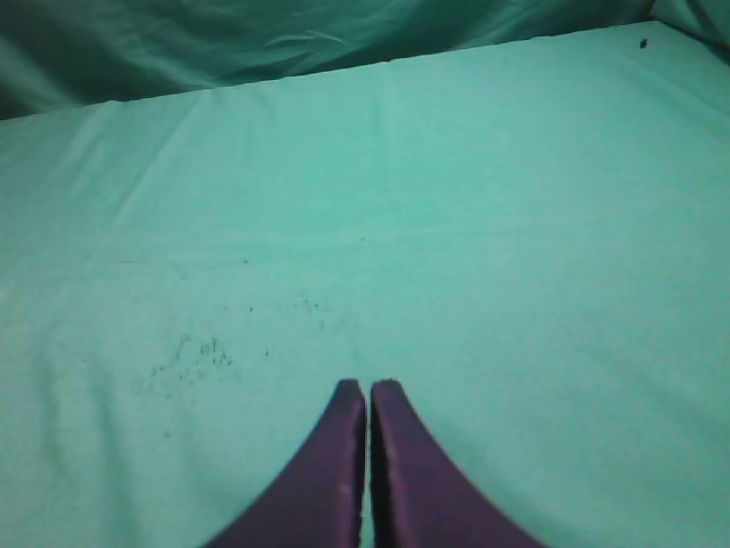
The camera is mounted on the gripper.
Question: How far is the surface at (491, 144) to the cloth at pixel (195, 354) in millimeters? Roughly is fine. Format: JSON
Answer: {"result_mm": 286}

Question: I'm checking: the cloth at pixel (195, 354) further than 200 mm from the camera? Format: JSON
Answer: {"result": true}

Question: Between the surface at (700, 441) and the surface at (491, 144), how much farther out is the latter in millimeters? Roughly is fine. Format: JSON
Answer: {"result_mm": 227}

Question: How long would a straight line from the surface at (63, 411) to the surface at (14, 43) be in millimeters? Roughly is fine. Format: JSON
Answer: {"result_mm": 590}

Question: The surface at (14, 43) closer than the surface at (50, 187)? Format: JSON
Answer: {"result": false}

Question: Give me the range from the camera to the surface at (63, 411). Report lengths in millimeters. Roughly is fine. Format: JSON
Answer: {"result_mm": 318}

